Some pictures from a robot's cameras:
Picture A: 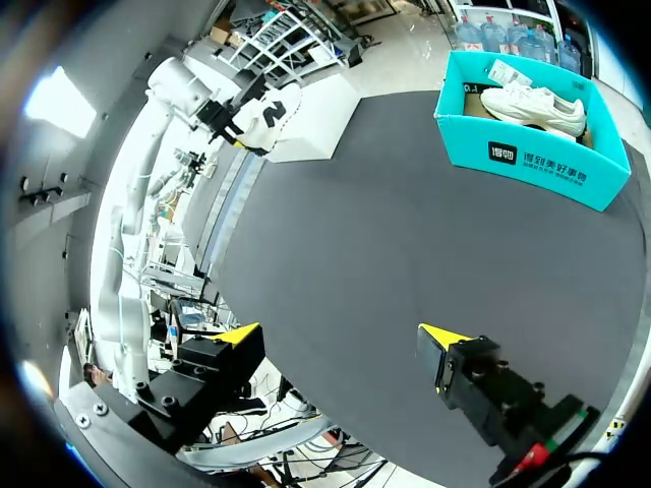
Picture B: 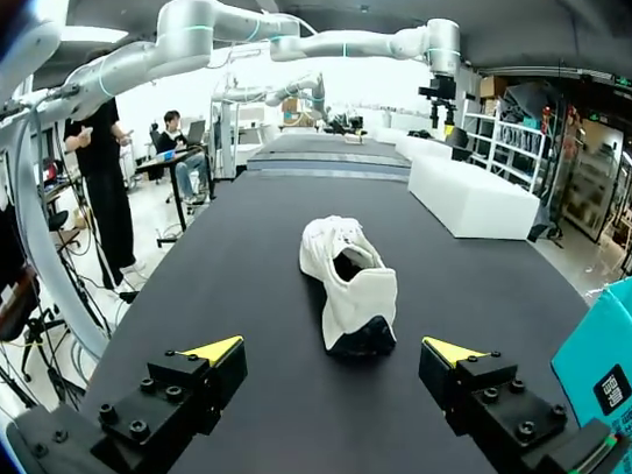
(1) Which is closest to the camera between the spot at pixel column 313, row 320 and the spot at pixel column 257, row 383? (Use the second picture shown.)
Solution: the spot at pixel column 257, row 383
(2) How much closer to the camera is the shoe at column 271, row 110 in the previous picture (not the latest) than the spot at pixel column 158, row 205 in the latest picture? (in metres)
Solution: 2.320 m
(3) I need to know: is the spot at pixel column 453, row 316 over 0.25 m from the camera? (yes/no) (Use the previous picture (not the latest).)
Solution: yes
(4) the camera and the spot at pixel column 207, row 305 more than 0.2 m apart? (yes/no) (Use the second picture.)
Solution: yes
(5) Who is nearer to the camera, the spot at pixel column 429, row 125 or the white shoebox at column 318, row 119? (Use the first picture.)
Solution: the spot at pixel column 429, row 125
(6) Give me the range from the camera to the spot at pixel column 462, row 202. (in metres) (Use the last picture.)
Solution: 0.512 m
